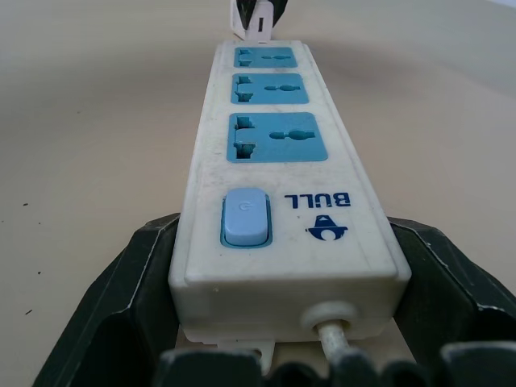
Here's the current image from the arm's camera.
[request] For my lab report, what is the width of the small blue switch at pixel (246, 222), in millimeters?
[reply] 10
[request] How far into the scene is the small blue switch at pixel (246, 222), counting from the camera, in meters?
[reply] 0.074
